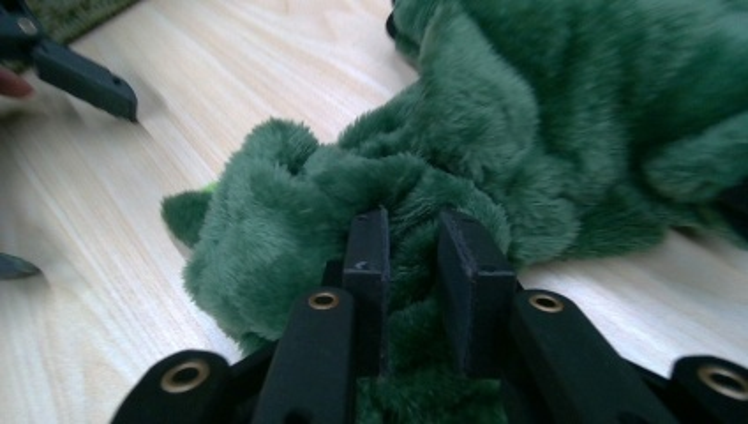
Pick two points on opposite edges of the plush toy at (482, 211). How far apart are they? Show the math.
Real size ≈ 17.7 cm
Opposite edges: (163, 211), (718, 211)
Apparent size = 718 - 163 = 555 px
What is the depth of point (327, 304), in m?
0.068
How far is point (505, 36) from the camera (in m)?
0.113
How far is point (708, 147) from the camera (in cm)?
9.3
